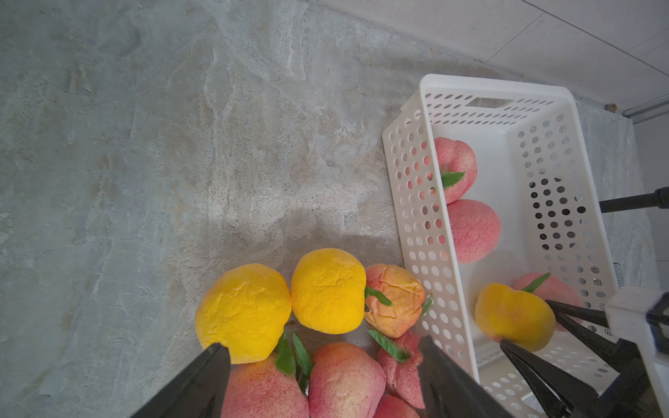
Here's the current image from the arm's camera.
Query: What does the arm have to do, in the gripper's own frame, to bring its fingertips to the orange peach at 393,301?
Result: Right: 62 mm / down: 74 mm / forward: 97 mm
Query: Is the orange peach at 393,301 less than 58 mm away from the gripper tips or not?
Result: Nope
